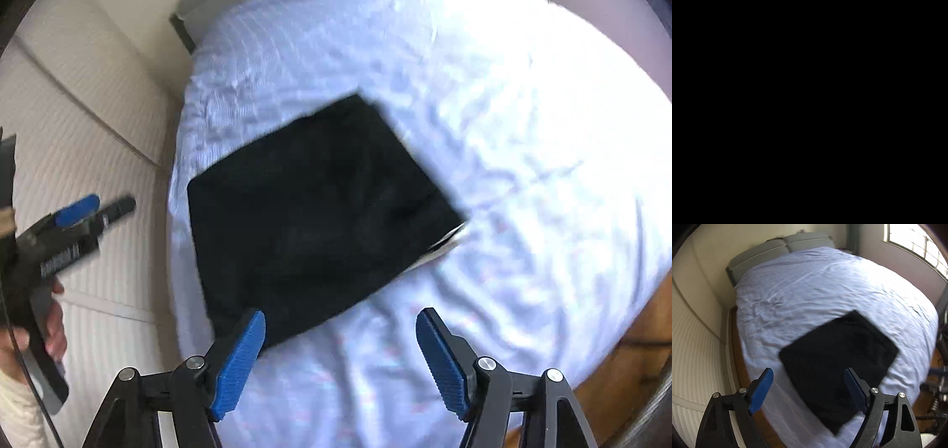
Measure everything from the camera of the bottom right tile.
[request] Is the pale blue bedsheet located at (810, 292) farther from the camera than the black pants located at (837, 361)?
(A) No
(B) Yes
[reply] B
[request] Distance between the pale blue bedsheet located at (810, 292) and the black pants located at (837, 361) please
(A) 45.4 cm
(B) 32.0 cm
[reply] A
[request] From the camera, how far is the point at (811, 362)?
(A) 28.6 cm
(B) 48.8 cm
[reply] A
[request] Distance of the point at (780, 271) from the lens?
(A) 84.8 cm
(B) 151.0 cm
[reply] A
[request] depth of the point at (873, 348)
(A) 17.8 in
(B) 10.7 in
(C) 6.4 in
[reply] B
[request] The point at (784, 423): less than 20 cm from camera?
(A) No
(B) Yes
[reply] A
